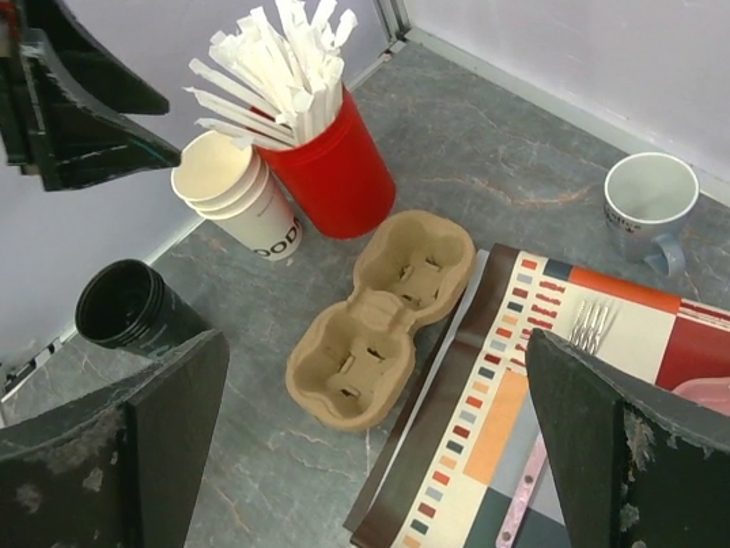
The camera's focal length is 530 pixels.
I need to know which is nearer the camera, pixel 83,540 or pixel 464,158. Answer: pixel 83,540
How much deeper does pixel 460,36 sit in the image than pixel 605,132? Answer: 5.2 in
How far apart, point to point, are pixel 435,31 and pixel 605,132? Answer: 11.7 in
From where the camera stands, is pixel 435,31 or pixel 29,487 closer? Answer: pixel 29,487
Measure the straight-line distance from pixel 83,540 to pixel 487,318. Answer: 17.6 in
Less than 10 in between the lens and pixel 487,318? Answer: no
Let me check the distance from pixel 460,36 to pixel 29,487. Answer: 28.5 in
